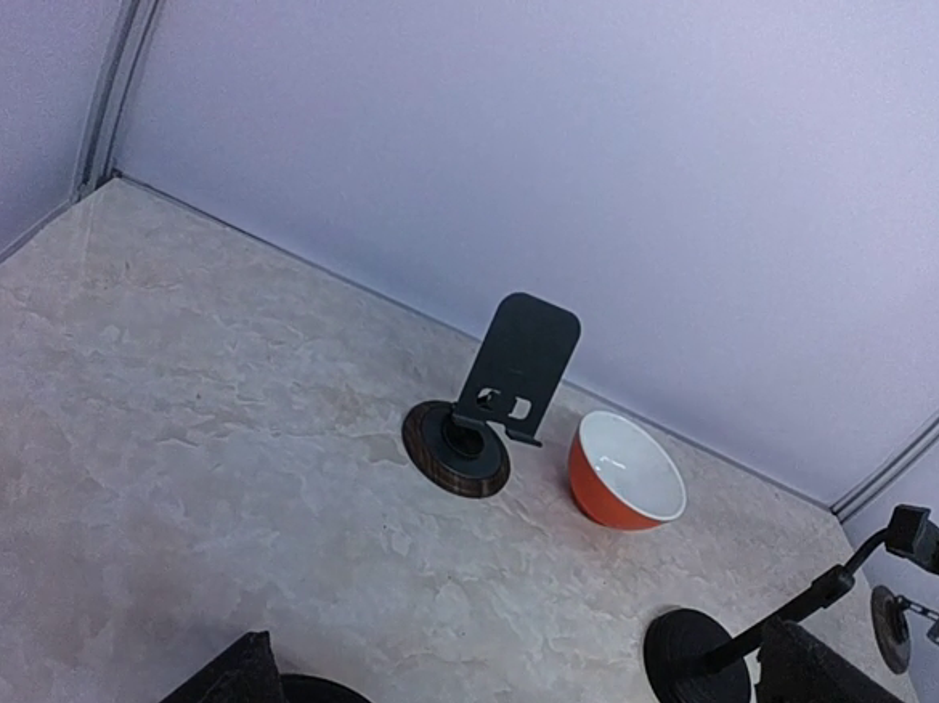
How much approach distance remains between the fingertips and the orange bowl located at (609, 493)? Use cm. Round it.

28 cm

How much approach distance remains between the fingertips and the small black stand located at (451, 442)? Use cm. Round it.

30 cm

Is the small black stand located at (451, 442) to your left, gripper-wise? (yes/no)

Yes

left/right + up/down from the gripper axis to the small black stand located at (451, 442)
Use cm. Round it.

4 cm to the left, then 14 cm down

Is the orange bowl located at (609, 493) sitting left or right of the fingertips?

Right

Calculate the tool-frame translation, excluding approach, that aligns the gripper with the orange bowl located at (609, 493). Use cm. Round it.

7 cm to the right, then 17 cm down

